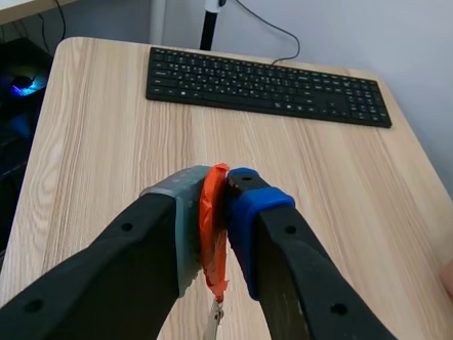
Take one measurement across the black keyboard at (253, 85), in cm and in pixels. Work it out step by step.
Actual size ≈ 40.5 cm
Edge pixels: (148, 73), (383, 101)
Size in the image = √((383 − 148)² + (101 − 73)²) = 237 px
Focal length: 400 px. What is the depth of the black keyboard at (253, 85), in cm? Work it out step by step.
Distance = focal length × actual size / size in the image = 400 × 40.5 / 237 = 68.4 cm
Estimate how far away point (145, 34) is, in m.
1.026
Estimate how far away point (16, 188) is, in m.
1.019
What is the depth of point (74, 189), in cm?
46.7
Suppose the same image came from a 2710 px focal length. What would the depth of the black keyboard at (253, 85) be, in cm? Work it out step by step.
Distance = focal length × actual size / size in the image = 2710 × 40.5 / 237 = 463.1 cm
